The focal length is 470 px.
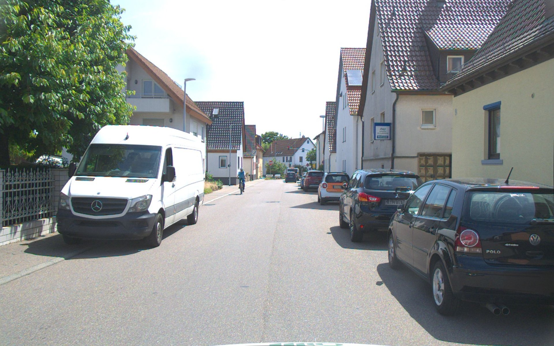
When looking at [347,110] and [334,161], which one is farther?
[334,161]

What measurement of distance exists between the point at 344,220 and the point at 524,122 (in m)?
5.06

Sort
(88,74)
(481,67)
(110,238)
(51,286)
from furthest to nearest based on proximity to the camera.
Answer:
1. (481,67)
2. (88,74)
3. (110,238)
4. (51,286)

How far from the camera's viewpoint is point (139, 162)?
11391mm

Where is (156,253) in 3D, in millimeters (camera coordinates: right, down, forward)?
(-2417, 1539, 8982)

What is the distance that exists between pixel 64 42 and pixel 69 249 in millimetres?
3882

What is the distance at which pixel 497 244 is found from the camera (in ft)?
15.5

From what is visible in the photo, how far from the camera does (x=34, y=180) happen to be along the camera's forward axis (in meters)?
10.7

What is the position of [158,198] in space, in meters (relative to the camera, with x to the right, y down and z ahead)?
(-2.57, 0.57, 9.77)

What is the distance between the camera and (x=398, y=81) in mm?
21650

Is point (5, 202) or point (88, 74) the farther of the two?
point (88, 74)

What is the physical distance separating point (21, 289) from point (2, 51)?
3884 mm

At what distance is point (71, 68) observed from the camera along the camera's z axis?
9.89 meters

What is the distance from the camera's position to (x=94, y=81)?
1004cm

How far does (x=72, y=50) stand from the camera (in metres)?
9.16

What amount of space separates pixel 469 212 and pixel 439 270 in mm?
831

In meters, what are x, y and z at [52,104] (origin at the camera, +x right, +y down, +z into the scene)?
(-4.42, -1.21, 8.98)

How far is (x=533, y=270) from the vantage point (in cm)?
453

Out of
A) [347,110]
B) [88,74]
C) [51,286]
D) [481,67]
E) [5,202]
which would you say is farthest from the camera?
[347,110]

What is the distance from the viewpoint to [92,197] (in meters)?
8.99

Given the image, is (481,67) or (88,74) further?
(481,67)

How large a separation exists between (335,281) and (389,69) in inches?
690

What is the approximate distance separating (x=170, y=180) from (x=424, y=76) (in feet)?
51.7
